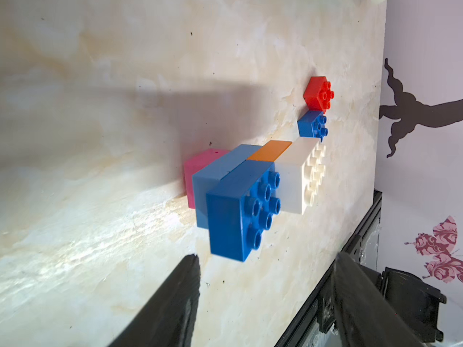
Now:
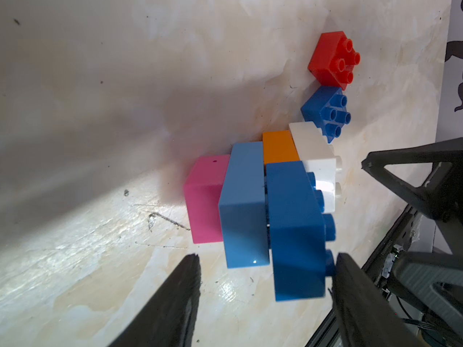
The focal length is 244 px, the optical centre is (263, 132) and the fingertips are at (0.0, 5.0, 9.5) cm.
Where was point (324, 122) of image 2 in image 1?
[313, 131]
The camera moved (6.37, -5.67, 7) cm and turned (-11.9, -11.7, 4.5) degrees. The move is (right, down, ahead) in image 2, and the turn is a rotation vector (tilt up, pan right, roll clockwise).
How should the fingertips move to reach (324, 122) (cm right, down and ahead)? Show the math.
Match in image 1: (313, 131)
Lens distortion: small
Without the rotation = (313, 131) rotated by (11.9, 11.7, -4.5) degrees = (368, 71)
Parallax in y = 71 − 122 = -51 px
Pixels from centre = 71 − 132 = -61 px
Depth = (focal length × move down − pixels from centre × move ahead) / parallax = (244 × (-5.67) − (-61) × 7) / (-51) = (-1383.48 − (-427)) / (-51) = -956.48 / (-51) = 18.8 cm
Right of the camera = (x − centre x) × depth / focal length = (324 − 263) × 18.8 / 244 = 4.7 cm
Down from the camera = (y − centre y) × depth / focal length = (122 − 132) × 18.8 / 244 = -0.8 cm
Offset = (right, down, depth) − fingertips = (4.7, -0.8, 18.8) − (0.0, 5.0, 9.5) = (4.7, -5.8, 9.3) cm
Would closing now pinch that exact spot? no
